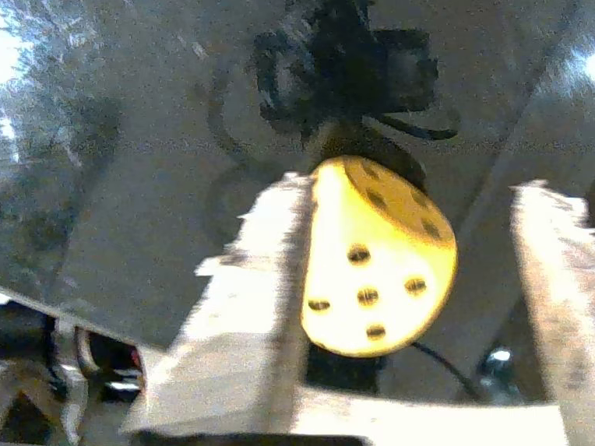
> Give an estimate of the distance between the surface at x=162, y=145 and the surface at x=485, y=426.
Just about 21.5 centimetres.
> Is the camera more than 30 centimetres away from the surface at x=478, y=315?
nope
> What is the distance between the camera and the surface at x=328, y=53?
It's 17.5 centimetres away.
